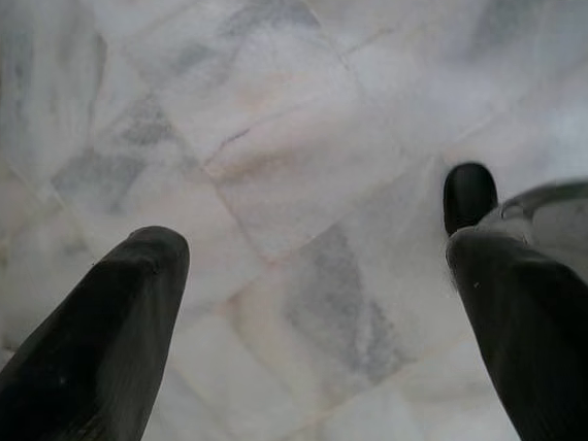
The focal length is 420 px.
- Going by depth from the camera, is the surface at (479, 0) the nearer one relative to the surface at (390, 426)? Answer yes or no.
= yes
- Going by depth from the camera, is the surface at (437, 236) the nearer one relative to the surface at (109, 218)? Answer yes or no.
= yes
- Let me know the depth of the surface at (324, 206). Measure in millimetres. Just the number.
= 655
